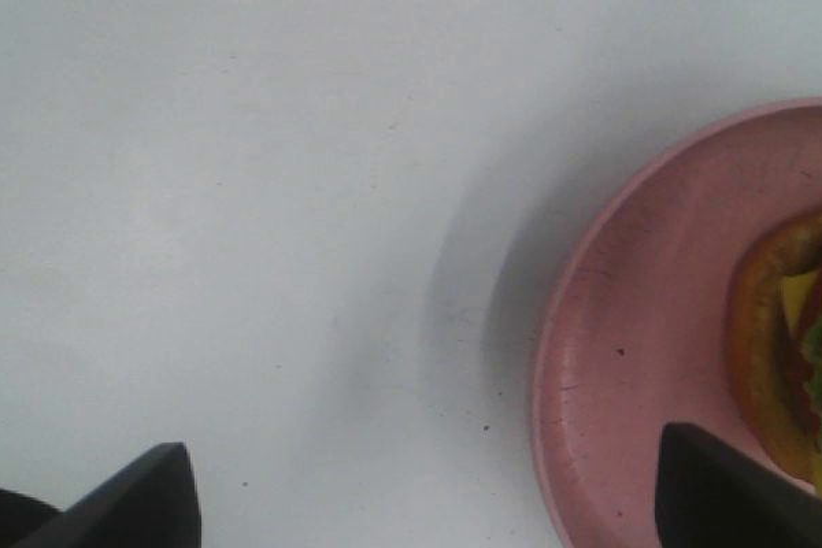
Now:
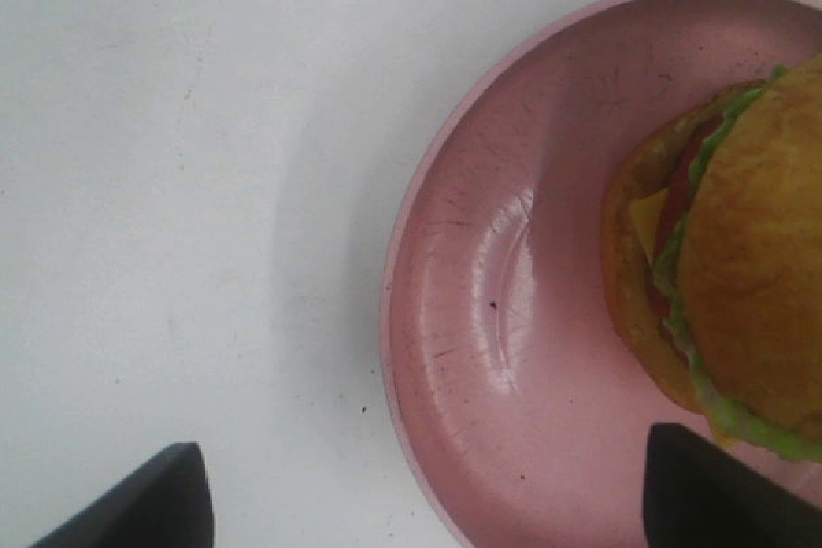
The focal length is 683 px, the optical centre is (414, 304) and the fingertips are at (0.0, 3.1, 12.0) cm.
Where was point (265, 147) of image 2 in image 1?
[447, 180]
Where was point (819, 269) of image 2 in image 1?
out of view
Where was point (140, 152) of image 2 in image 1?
[342, 169]
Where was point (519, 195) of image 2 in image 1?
[662, 257]
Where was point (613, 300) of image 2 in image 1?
[737, 362]
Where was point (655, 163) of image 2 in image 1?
[798, 248]
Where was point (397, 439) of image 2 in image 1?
[532, 458]
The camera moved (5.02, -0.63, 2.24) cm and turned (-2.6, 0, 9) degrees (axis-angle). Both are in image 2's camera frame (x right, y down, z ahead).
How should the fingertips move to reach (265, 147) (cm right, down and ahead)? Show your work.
In image 1: (447, 180)
Lens distortion: small
With the camera's turn undone = (447, 180) rotated by (2.6, 0, -9) degrees = (425, 144)
Disparity in x = 425 - 265 = 160 px
Pixels from centre = 425 - 414 = 11 px
Depth = (focal length * move right - pixels from centre * move ahead) / disparity = (683 * 5.02 - 11 * 2.24) / 160 = (3428.66 - 24.64) / 160 = 3404.02 / 160 = 21.3 cm
Right of the camera = (x - centre x) * depth / focal length = (265 - 414) * 21.3 / 683 = -4.6 cm
Down from the camera = (y - centre y) * depth / focal length = (147 - 304) * 21.3 / 683 = -4.9 cm
From the fingertips = (right, down, depth) - fingertips = (-4.6, -4.9, 21.3) - (0.0, 3.1, 12.0) = (-4.6, -8.0, 9.3) cm
Between the fingers? no
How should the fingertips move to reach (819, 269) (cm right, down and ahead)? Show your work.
In image 1: out of view, so can't triangulate
Depth by eye ~ 15.0 cm
Right of the camera = (x - centre x) * depth / focal length = (819 - 414) * 15.0 / 683 = 8.9 cm
Down from the camera = (y - centre y) * depth / focal length = (269 - 304) * 15.0 / 683 = -0.8 cm
From the fingertips = (right, down, depth) - fingertips = (8.9, -0.8, 15.0) - (0.0, 3.1, 12.0) = (8.9, -3.9, 3.0) cm
Between the fingers? no
